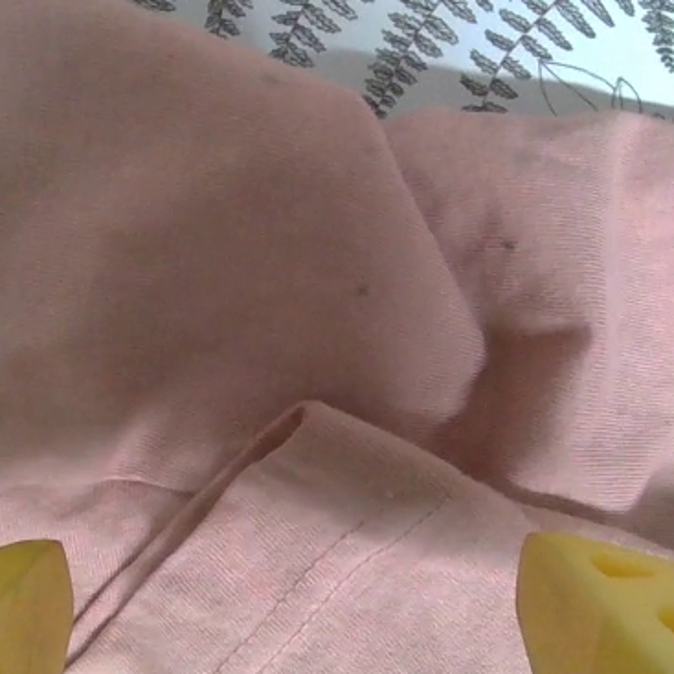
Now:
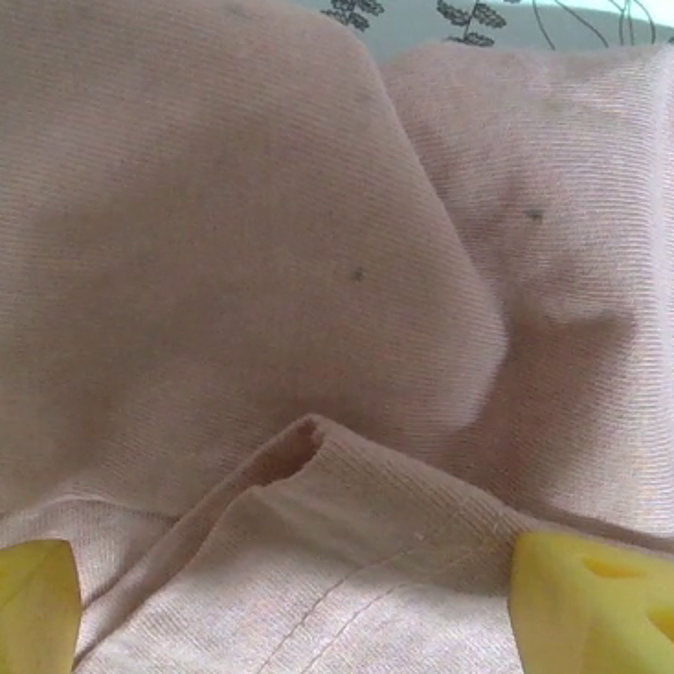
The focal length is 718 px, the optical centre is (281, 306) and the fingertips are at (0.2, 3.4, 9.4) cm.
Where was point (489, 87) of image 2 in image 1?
[472, 142]
